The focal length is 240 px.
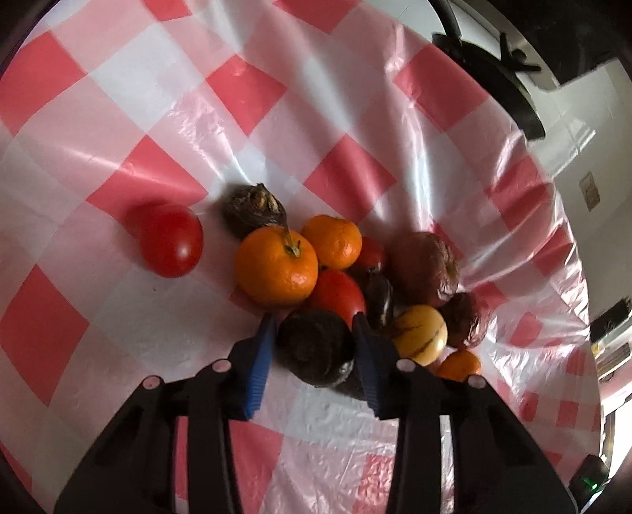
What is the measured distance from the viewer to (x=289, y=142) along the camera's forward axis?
169 mm

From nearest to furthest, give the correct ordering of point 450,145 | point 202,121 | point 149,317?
point 149,317
point 202,121
point 450,145

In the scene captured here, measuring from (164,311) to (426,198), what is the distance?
205 millimetres

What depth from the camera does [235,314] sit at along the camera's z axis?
12.7 centimetres

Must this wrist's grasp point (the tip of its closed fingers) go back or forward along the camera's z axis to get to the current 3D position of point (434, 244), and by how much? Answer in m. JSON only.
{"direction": "forward", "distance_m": 0.038}

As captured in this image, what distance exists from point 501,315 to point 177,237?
35.3 centimetres

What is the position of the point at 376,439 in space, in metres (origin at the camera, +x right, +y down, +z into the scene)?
(0.039, 0.115, 0.122)

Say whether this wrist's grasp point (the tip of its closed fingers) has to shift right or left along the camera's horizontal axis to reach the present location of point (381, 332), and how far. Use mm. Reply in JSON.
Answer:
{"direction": "right", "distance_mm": 43}

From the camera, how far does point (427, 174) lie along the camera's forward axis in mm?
172

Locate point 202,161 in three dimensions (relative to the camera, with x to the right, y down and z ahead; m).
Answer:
(-0.070, -0.062, 0.132)

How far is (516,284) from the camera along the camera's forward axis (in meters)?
0.213

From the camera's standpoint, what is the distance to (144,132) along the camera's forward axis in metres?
0.094

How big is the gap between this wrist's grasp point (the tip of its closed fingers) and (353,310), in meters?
0.024

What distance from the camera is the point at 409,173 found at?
0.567ft

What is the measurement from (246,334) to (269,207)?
79 mm

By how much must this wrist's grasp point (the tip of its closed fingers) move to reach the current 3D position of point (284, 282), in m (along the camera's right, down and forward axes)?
(-0.015, -0.024, -0.010)

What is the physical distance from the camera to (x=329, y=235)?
150 millimetres

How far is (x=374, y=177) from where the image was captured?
18.0 cm

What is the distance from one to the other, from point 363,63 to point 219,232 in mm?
153

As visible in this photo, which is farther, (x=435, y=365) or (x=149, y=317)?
(x=435, y=365)

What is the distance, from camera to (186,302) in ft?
0.378

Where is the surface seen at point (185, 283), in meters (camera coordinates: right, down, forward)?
(-0.071, 0.012, 0.120)

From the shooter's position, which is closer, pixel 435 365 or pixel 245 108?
pixel 245 108

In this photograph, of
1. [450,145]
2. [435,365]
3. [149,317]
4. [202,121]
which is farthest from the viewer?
[435,365]

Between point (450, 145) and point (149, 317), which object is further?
point (450, 145)

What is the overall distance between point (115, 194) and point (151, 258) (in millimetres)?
42

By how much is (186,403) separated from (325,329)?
0.068 meters
